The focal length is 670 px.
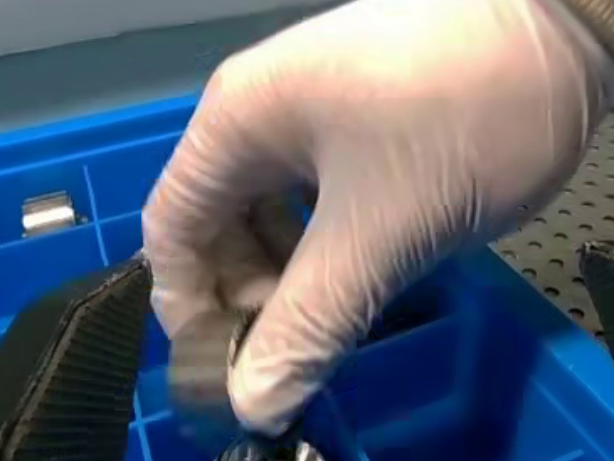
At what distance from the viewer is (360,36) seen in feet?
0.455

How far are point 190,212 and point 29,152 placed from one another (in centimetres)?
19.0

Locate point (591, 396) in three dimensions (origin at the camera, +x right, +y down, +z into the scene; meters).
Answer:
(0.072, 0.042, 0.171)

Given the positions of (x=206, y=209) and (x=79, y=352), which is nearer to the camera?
(x=79, y=352)

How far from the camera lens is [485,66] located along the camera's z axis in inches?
5.28

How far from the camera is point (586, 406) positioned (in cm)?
17.4

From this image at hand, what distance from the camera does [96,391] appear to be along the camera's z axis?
84 mm

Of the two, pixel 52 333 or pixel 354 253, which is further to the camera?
pixel 354 253

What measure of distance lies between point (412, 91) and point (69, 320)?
0.083 m

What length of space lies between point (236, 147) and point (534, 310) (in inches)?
4.04

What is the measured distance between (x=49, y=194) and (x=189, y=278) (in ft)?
0.527

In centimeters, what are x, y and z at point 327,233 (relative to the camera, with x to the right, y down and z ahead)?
(0.4, 0.0, 14.7)

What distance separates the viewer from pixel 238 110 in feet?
0.496

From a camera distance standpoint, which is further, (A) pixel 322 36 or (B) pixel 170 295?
(B) pixel 170 295

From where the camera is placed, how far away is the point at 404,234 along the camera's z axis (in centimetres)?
14.3

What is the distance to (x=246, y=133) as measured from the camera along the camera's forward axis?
0.153 metres

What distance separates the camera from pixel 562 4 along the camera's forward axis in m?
0.134

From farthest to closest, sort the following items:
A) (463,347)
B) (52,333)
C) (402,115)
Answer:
(463,347)
(402,115)
(52,333)

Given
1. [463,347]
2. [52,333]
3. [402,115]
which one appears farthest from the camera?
[463,347]

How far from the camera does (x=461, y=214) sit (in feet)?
0.471

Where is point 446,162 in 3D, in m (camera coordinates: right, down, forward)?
(0.029, -0.014, 0.137)

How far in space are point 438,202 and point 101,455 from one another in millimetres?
84

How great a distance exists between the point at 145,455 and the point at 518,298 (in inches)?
4.62
